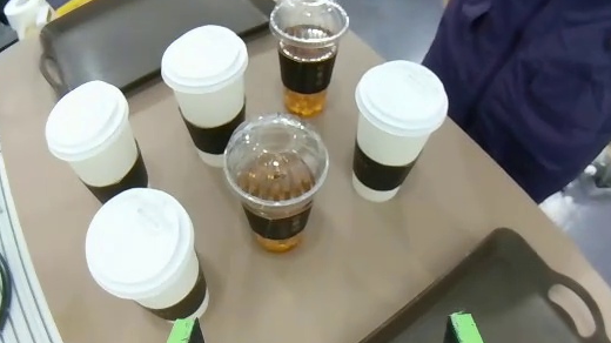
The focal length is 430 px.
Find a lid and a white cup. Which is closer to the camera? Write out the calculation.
Lid: pixel (402, 96), depth ≈ 38.7 cm
White cup: pixel (140, 255), depth ≈ 29.1 cm
Depths: 29.1 < 38.7
Closer: white cup
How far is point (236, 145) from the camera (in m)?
0.351
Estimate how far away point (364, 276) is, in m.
0.475
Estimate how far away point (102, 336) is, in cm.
41.2
